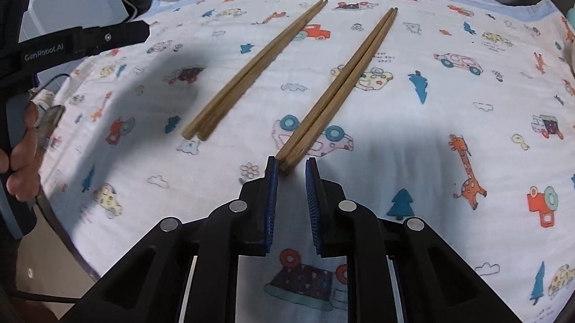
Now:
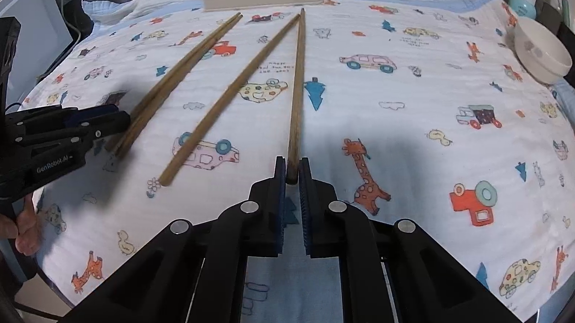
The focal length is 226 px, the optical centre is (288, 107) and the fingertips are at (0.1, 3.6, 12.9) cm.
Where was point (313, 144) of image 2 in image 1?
[424, 137]
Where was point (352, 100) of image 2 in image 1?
[451, 97]
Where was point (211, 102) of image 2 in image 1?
[315, 85]
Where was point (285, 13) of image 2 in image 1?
[372, 3]
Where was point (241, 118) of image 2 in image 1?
[349, 105]
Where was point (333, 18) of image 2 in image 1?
[419, 14]
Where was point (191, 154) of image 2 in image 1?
[301, 138]
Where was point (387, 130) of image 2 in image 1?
[482, 130]
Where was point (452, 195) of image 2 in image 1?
[528, 196]
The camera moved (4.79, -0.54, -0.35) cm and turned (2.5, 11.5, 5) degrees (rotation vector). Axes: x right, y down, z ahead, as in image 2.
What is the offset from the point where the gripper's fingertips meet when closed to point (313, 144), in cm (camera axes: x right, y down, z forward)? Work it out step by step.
In image 1: (424, 137)
Lens distortion: too large to triangulate
Estimated depth ~ 14.9 cm
Right of the camera = (x - centre x) * depth / focal length = (313 - 288) * 14.9 / 226 = 1.6 cm
Down from the camera = (y - centre y) * depth / focal length = (144 - 107) * 14.9 / 226 = 2.4 cm
From the fingertips = (right, down, depth) - fingertips = (1.6, 2.4, 14.9) - (0.1, 3.6, 12.9) = (1.5, -1.2, 2.0) cm
Would closing now pinch that exact spot? no
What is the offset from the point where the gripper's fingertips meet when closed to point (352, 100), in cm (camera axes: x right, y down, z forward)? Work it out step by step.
In image 1: (451, 97)
Lens distortion: too large to triangulate
Estimated depth ~ 17.4 cm
Right of the camera = (x - centre x) * depth / focal length = (352 - 288) * 17.4 / 226 = 4.9 cm
Down from the camera = (y - centre y) * depth / focal length = (100 - 107) * 17.4 / 226 = -0.5 cm
From the fingertips = (right, down, depth) - fingertips = (4.9, -0.5, 17.4) - (0.1, 3.6, 12.9) = (4.8, -4.1, 4.5) cm
Would closing now pinch that exact spot? no
